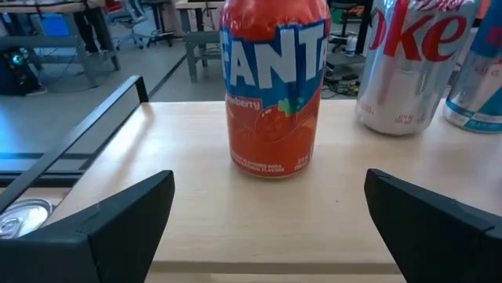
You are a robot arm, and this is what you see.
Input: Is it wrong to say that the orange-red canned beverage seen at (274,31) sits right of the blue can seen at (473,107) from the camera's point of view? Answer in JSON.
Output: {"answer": "yes"}
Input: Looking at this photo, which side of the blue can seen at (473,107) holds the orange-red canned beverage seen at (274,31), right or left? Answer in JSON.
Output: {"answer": "left"}
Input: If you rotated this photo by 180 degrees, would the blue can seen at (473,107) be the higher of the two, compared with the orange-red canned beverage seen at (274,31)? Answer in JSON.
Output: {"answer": "yes"}
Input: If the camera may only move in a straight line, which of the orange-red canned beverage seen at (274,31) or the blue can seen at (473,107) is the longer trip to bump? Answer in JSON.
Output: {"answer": "the blue can"}
